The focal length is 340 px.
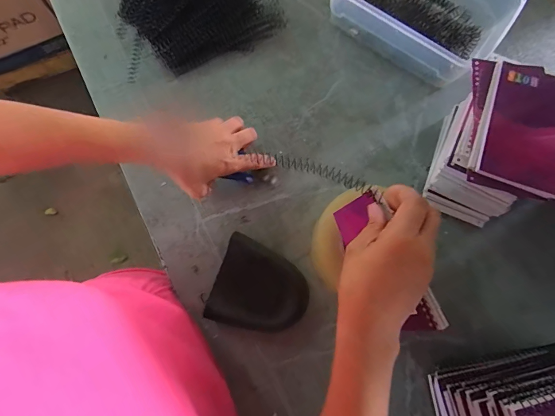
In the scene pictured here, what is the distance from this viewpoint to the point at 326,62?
0.496 m

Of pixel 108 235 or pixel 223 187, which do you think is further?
pixel 108 235

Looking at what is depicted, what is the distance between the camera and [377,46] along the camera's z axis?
0.501m

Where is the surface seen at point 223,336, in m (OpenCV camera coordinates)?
(-0.063, 0.148, 0.397)

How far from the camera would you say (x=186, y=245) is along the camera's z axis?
16.64 inches

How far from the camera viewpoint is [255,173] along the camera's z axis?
1.439 feet

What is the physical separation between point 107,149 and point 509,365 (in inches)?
18.02

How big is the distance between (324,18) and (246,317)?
1.448 ft

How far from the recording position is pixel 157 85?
1.555ft

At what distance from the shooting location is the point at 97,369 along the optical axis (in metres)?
0.195

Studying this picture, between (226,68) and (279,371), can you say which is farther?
(226,68)

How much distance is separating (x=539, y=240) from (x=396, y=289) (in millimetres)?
321

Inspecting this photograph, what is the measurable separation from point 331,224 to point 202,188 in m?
0.150

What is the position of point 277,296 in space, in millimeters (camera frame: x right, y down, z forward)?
(0, 99, 389)

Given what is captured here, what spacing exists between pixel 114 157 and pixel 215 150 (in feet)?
0.337

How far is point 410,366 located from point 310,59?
1.383 feet

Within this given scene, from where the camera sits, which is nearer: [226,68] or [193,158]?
[193,158]

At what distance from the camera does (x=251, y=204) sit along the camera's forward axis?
0.437 meters

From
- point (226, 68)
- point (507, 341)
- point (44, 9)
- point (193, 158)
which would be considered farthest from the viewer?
point (44, 9)

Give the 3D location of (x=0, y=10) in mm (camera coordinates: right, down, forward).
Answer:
(-887, -633, 1067)

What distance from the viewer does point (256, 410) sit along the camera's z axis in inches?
15.03

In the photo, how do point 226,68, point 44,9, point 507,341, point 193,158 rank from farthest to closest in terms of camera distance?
point 44,9 > point 226,68 > point 507,341 > point 193,158

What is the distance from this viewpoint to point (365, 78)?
1.619 ft
